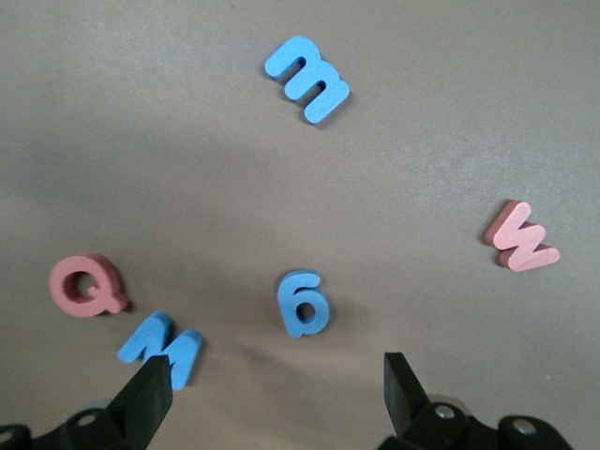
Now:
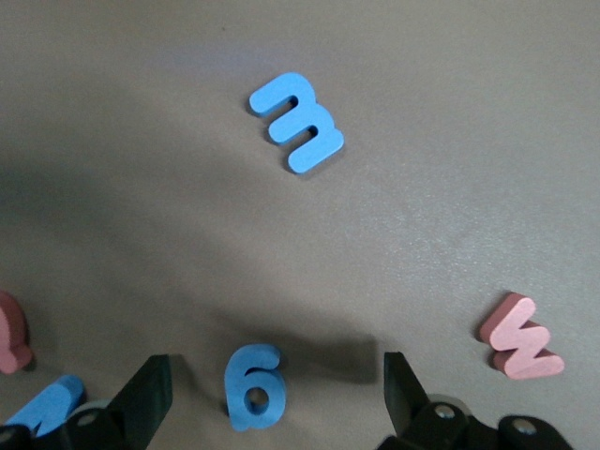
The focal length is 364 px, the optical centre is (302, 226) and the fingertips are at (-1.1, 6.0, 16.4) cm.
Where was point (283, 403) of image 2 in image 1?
[327, 312]
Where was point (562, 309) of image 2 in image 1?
[557, 209]
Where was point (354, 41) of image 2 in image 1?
out of view
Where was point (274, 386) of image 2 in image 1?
[318, 300]
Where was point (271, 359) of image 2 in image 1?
[313, 279]
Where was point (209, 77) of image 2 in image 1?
[227, 52]
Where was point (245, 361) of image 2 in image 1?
[292, 283]
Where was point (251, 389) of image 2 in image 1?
[300, 304]
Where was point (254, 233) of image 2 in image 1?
[285, 180]
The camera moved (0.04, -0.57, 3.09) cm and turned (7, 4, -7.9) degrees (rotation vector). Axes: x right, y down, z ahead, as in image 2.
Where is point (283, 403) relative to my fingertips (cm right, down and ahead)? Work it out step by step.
Match in image 1: (327, 312)
Lens distortion: small
Without the rotation = (327, 312) rotated by (-7, -4, 7.9) degrees = (286, 361)
Shift in y = 361 - 403 = -42 px
Pixels from centre = 361 - 226 = 135 px
Depth = (focal length * move down - pixels from centre * move ahead) / shift = (364 * (-0.57) - 135 * 3.09) / (-42) = (-207.48 - 417.15) / (-42) = -624.63 / (-42) = 14.9 cm
Right of the camera = (x - centre x) * depth / focal length = (283 - 302) * 14.9 / 364 = -0.8 cm
Down from the camera = (y - centre y) * depth / focal length = (403 - 226) * 14.9 / 364 = 7.2 cm
From the fingertips = (right, down, depth) - fingertips = (-0.8, 7.2, 14.9) - (-1.1, 6.0, 16.4) = (0.3, 1.2, -1.5) cm
Between the fingers? maybe
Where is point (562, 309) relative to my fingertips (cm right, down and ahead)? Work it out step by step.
Match in image 1: (557, 209)
Lens distortion: small
Without the rotation = (557, 209) rotated by (-7, -4, 7.9) degrees = (519, 285)
Shift in x = 519 - 562 = -43 px
Pixels from centre = 519 - 302 = 217 px
Depth = (focal length * move right - pixels from centre * move ahead) / shift = (364 * 0.04 - 217 * 3.09) / (-43) = (14.56 - 670.53) / (-43) = -655.97 / (-43) = 15.3 cm
Right of the camera ~ 11.1 cm
Down from the camera ~ 3.6 cm
From the fingertips = (right, down, depth) - fingertips = (11.1, 3.6, 15.3) - (-1.1, 6.0, 16.4) = (12.2, -2.4, -1.1) cm
Between the fingers? no
